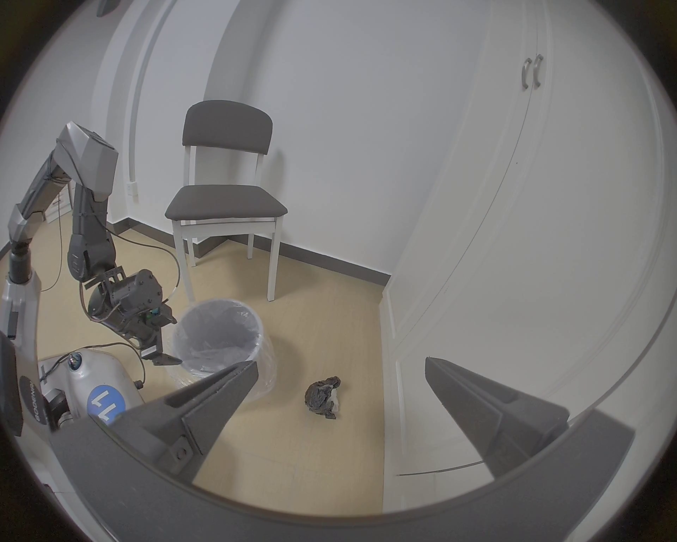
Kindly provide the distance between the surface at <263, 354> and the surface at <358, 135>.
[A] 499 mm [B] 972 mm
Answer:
B
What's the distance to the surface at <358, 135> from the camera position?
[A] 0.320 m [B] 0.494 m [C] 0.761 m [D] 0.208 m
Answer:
C
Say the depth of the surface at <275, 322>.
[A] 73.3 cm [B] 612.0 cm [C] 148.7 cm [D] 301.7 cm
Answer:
A
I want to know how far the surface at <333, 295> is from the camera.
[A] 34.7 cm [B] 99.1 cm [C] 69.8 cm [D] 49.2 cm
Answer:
B
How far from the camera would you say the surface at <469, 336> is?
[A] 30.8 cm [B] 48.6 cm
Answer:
A
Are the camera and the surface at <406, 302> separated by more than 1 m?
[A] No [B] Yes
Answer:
A
